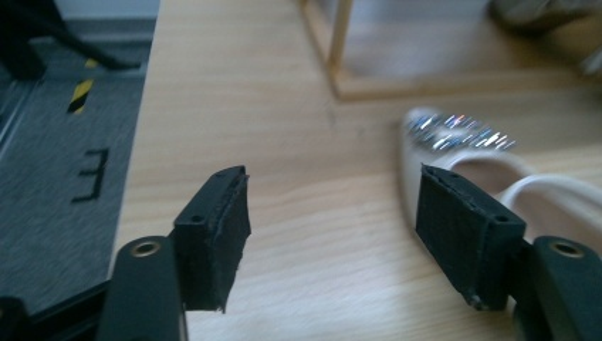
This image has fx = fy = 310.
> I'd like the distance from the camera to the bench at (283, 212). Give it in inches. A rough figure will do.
8 in
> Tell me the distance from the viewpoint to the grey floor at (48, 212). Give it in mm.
872 mm
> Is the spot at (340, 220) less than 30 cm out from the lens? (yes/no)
yes
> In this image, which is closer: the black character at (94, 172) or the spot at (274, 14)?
the spot at (274, 14)
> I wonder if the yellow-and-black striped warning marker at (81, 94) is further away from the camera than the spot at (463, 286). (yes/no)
yes
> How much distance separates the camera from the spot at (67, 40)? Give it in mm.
1152 mm
